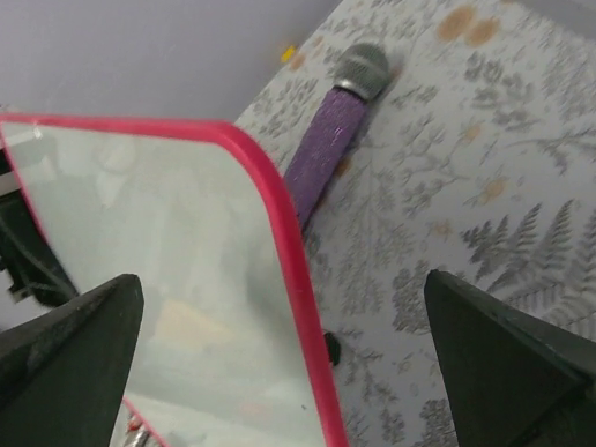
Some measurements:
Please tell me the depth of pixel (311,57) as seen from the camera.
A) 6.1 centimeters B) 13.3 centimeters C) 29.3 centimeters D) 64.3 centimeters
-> D)
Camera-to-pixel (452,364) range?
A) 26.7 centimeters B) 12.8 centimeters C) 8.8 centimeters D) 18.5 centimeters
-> B)
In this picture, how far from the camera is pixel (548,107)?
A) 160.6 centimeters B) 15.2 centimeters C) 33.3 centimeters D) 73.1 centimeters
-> C)
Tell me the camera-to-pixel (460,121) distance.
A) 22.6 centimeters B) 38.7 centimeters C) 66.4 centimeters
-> B)
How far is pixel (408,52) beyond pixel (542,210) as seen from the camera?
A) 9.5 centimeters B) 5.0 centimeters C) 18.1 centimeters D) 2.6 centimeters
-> C)
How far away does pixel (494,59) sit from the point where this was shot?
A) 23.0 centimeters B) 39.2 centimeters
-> B)
